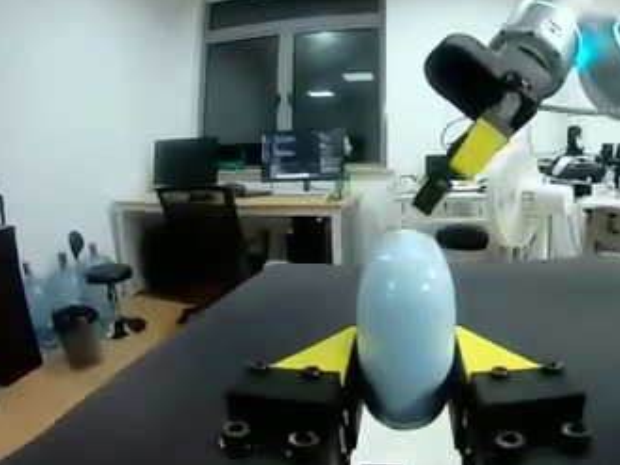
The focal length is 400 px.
Measure the spot at pixel (93,166) to the spot at pixel (568,394), straight line. Give it in m.
Answer: roughly 2.73 m
Please report the distance between the lens and the spot at pixel (242,0). Give it in m.
Answer: roughly 2.97 m
Quick one: depth of the spot at pixel (370,87) in m?
Answer: roughly 2.79 m
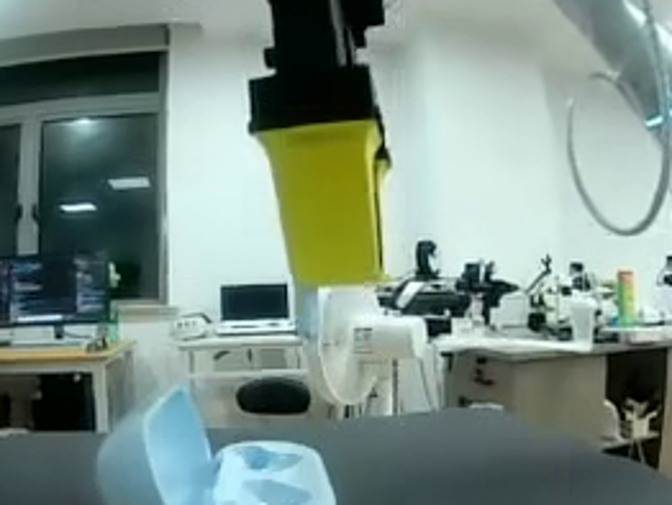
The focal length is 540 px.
Measure the spot at pixel (360,485) to the spot at pixel (352,162), straight line. Give it in m.
Answer: roughly 0.38 m
Please report the distance between the lens and the spot at pixel (475,62). Give it in m.
Answer: roughly 2.93 m
Quick one: depth of the spot at pixel (62,324) in m?
Answer: roughly 2.15 m
